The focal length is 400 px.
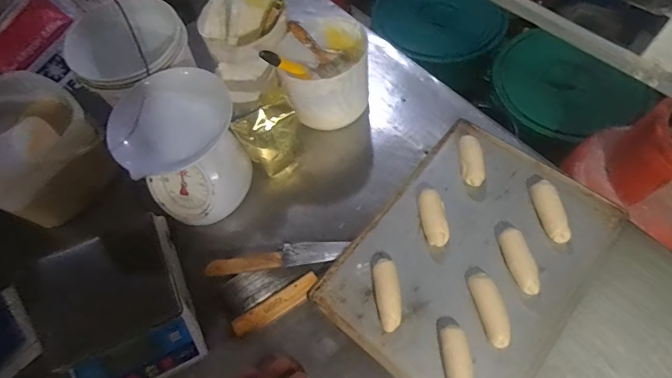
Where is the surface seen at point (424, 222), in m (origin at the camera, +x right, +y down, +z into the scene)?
(0.149, 0.057, 0.681)

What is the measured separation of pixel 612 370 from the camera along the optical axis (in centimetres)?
58.8

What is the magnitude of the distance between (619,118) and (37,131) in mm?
1364

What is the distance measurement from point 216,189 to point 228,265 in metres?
0.132

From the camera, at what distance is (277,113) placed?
2.251 ft

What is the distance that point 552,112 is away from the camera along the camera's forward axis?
120.4 centimetres

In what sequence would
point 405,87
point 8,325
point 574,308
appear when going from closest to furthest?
point 574,308
point 405,87
point 8,325

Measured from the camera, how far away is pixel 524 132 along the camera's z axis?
4.053 feet

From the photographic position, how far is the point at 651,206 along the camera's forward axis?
0.785 meters

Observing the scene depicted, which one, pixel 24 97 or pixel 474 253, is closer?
pixel 474 253

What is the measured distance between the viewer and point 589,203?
688 millimetres

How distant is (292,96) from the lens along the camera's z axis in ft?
2.317

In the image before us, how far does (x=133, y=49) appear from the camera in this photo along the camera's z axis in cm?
83.7

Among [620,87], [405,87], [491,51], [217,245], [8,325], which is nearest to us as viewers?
[217,245]

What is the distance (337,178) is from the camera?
2.549 feet

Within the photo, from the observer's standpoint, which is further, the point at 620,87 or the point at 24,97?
the point at 620,87

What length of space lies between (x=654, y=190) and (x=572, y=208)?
0.219 metres

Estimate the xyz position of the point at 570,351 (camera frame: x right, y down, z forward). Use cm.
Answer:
(34.7, 24.0, 59.7)

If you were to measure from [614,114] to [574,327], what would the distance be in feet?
2.500

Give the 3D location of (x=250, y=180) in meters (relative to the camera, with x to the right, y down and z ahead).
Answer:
(-0.159, -0.017, 0.750)

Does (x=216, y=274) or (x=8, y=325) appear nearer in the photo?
(x=216, y=274)

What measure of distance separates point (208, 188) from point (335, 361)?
35.4 cm

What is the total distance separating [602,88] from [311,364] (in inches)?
42.51
